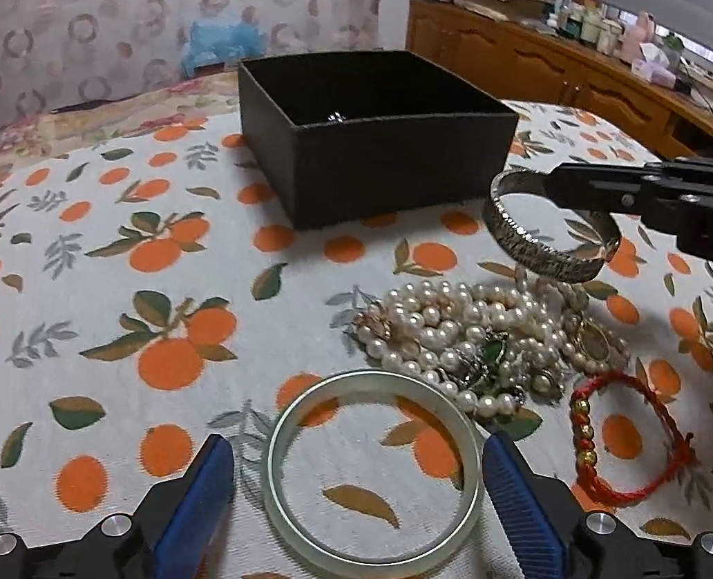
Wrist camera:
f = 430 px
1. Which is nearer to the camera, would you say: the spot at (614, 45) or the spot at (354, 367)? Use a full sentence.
Comparing the spot at (614, 45) and the spot at (354, 367), the smaller distance from the camera belongs to the spot at (354, 367).
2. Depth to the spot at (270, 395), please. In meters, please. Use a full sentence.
The distance between the lens and the spot at (270, 395) is 0.145 m.
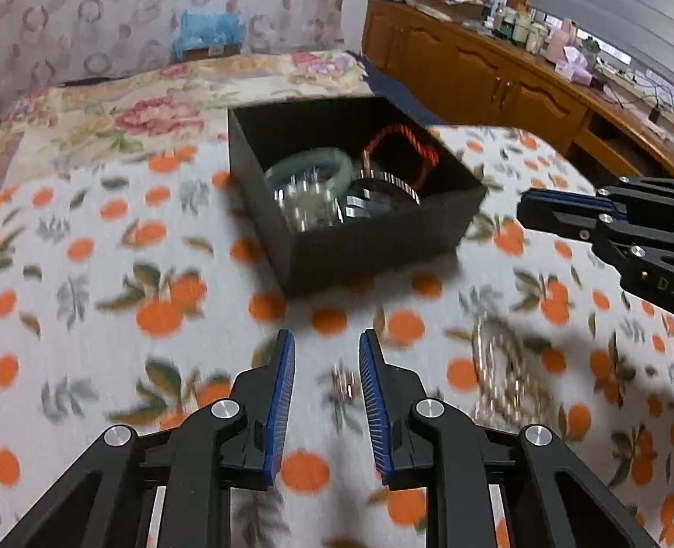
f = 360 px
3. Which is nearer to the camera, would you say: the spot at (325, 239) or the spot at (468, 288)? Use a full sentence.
Comparing the spot at (325, 239) and the spot at (468, 288), the smaller distance from the camera belongs to the spot at (325, 239).
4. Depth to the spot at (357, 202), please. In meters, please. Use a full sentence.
The distance between the lens and the spot at (357, 202) is 0.231 m.
